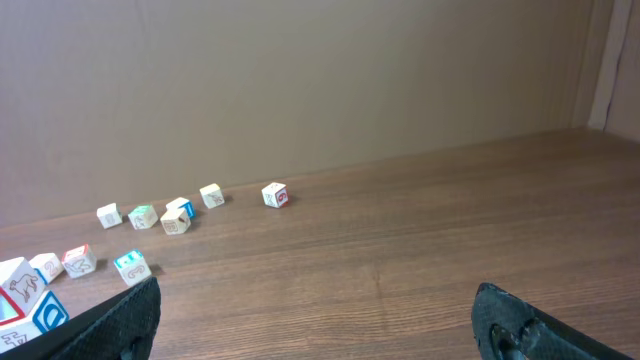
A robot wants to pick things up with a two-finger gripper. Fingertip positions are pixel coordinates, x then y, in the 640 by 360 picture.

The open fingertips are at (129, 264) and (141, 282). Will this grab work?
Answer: Yes

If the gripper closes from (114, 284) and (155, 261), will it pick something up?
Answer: Yes

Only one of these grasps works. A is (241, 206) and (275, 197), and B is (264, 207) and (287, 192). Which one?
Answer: B

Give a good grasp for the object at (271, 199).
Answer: [[259, 204], [293, 195]]

